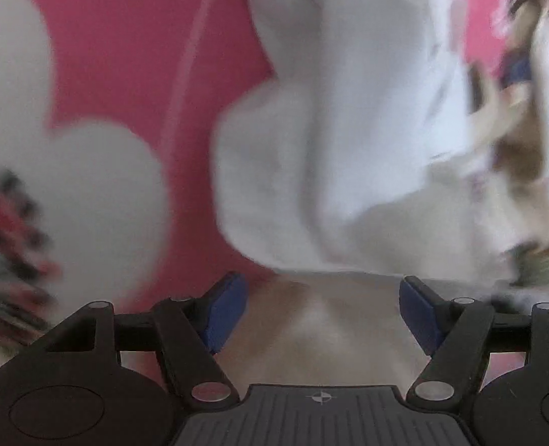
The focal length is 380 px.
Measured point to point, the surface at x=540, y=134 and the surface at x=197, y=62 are 19 inches apart.
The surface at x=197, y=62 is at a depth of 6 inches.
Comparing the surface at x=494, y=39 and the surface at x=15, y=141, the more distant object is the surface at x=494, y=39.
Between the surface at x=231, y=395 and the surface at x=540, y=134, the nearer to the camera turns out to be the surface at x=231, y=395.
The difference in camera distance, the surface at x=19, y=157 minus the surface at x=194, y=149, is -2 inches.
